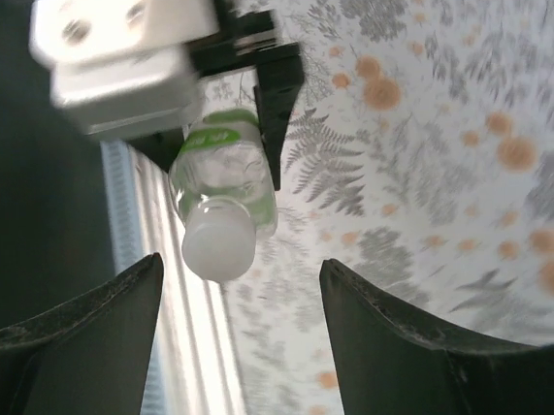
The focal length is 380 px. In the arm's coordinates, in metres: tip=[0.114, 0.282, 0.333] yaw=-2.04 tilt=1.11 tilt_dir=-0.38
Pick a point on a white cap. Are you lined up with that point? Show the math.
White cap: at (218, 246)
Spot straight below the gripper: (248, 270)
Offset right in the picture: about -0.013 m
Offset up in the picture: about 0.009 m
Picture right, in the arm's axes = (cos(yaw), sin(yaw)) = (cos(-2.04), sin(-2.04)) = (-0.452, -0.892)
Picture up, in the arm's axes = (-sin(yaw), cos(yaw)) = (0.892, -0.452)
Move = offset right * picture right + offset up * picture up = -0.013 * (-0.452, -0.892) + 0.009 * (0.892, -0.452) = (0.014, 0.008) m
Target = tip + move = (0.114, 0.282) + (0.014, 0.008) = (0.128, 0.290) m
Distance to move = sqrt(0.014^2 + 0.008^2) = 0.016 m
Lined up (within 0.02 m)? 0.016 < 0.02, so yes
